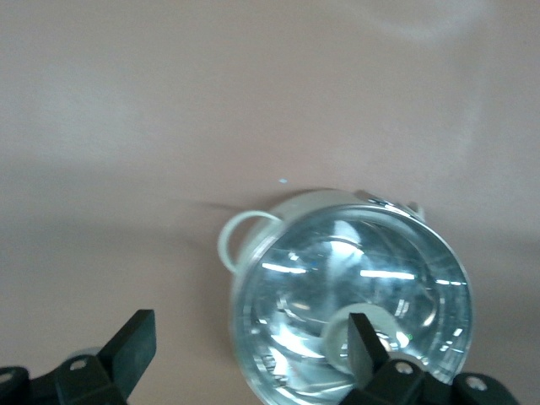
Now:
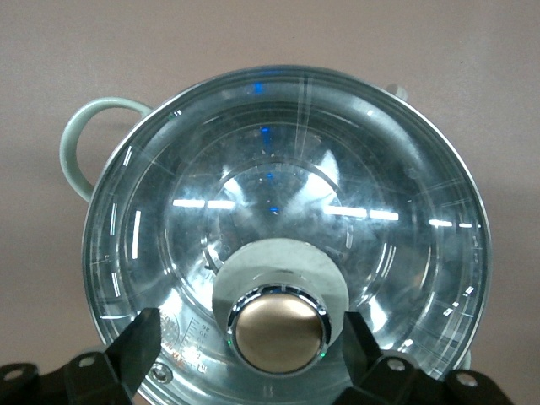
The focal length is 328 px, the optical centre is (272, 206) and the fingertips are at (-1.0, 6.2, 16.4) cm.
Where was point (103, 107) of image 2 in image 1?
[247, 217]
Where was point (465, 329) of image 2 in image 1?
[455, 362]
